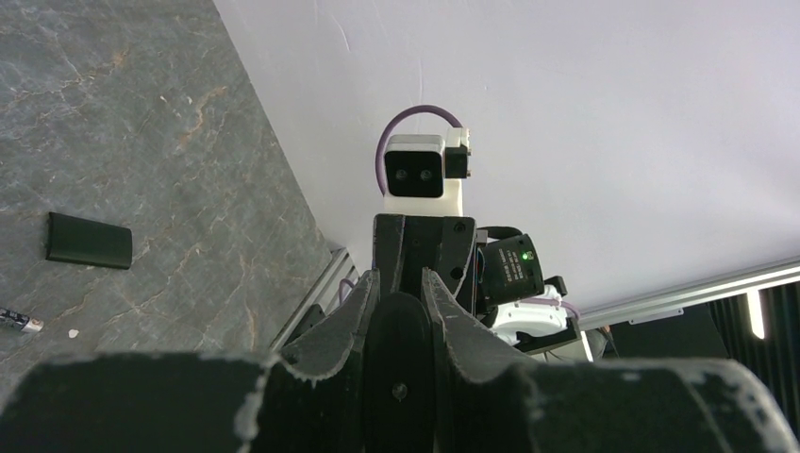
- Give your best guess for how wide the small black cover at (90,243) is. (in cm) Return JSON.
- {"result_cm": 3.8}
